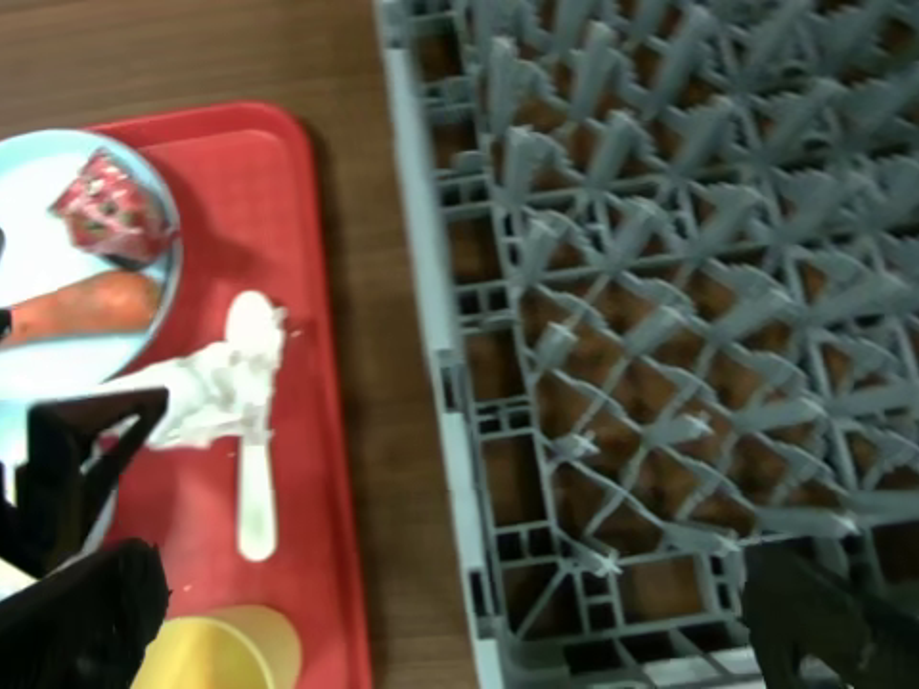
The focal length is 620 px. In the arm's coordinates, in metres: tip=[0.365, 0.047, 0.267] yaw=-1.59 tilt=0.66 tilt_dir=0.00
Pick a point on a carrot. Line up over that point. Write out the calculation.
Carrot: at (104, 305)
Going straight down, the gripper lands at: (458, 520)
Offset right in the image: about -0.205 m
Offset up in the image: about 0.115 m
Image right, in the arm's axes = (cos(yaw), sin(yaw)) = (cos(-1.59), sin(-1.59)) = (-0.019, -1.000)
Image up, in the arm's axes = (-sin(yaw), cos(yaw)) = (1.000, -0.019)
Move = offset right * image right + offset up * image up = -0.205 * (-0.019, -1.000) + 0.115 * (1.000, -0.019) = (0.119, 0.203) m
Target = tip + move = (0.365, 0.047) + (0.119, 0.203) = (0.484, 0.250) m
Distance to move = sqrt(0.119^2 + 0.203^2) = 0.235 m
Already lined up (within 0.02 m)? 0.235 >= 0.02, so no
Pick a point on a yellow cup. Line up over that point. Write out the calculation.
Yellow cup: at (215, 649)
Going straight down, the gripper lands at: (458, 520)
Offset right in the image: about -0.138 m
Offset up in the image: about -0.076 m
Image right, in the arm's axes = (cos(yaw), sin(yaw)) = (cos(-1.59), sin(-1.59)) = (-0.019, -1.000)
Image up, in the arm's axes = (-sin(yaw), cos(yaw)) = (1.000, -0.019)
Move = offset right * image right + offset up * image up = -0.138 * (-0.019, -1.000) + (-0.076) * (1.000, -0.019) = (-0.073, 0.139) m
Target = tip + move = (0.365, 0.047) + (-0.073, 0.139) = (0.292, 0.186) m
Distance to move = sqrt((-0.073)^2 + 0.139^2) = 0.157 m
Already lined up (within 0.02 m)? 0.157 >= 0.02, so no
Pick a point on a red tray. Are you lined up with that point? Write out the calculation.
Red tray: at (228, 152)
Going straight down, the gripper lands at: (458, 520)
Offset right in the image: about -0.157 m
Offset up in the image: about 0.234 m
Image right, in the arm's axes = (cos(yaw), sin(yaw)) = (cos(-1.59), sin(-1.59)) = (-0.019, -1.000)
Image up, in the arm's axes = (-sin(yaw), cos(yaw)) = (1.000, -0.019)
Move = offset right * image right + offset up * image up = -0.157 * (-0.019, -1.000) + 0.234 * (1.000, -0.019) = (0.237, 0.153) m
Target = tip + move = (0.365, 0.047) + (0.237, 0.153) = (0.602, 0.200) m
Distance to move = sqrt(0.237^2 + 0.153^2) = 0.282 m
Lined up (within 0.02 m)? 0.282 >= 0.02, so no
